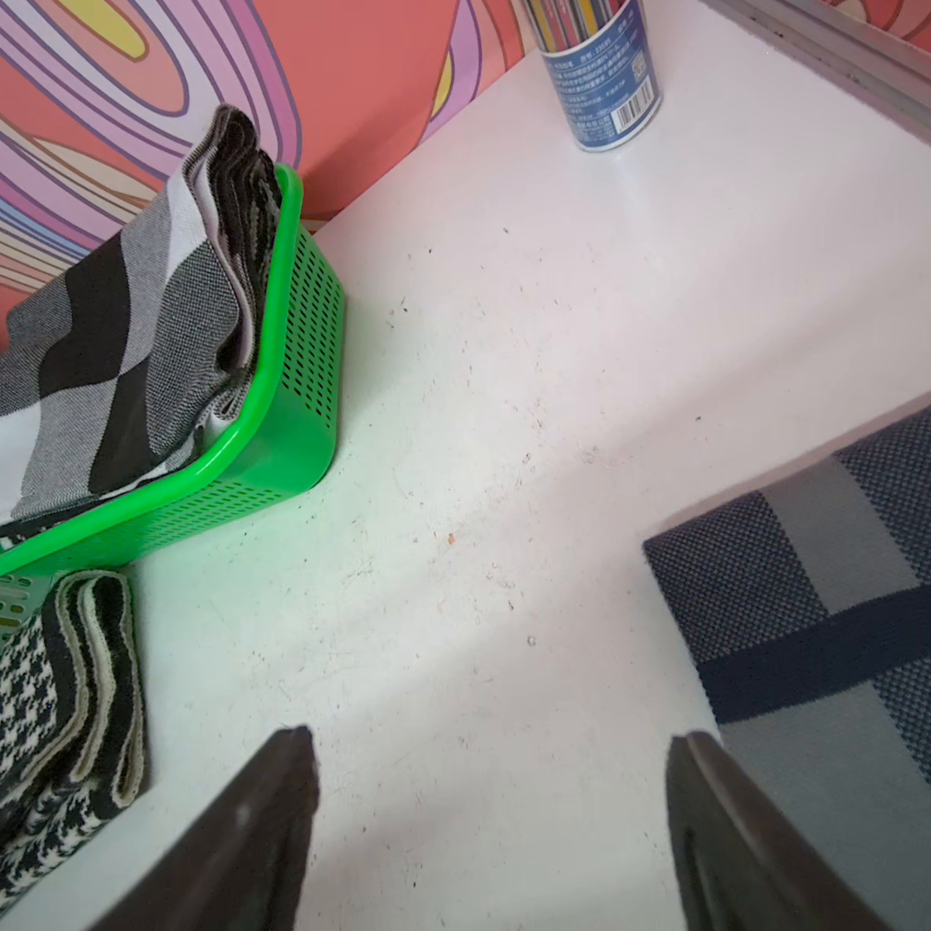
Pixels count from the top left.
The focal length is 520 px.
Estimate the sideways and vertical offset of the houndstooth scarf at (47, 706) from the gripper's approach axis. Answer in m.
left by 0.320 m, down by 0.215 m
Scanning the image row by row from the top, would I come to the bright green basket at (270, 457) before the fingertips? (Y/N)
Y
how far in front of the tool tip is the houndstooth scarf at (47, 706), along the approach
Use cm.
19.0 cm
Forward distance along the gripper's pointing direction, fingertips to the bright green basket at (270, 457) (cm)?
23.5 cm
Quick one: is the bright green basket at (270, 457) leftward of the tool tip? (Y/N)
Y
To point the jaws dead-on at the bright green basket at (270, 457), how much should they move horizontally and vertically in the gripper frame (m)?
left by 0.150 m, down by 0.056 m
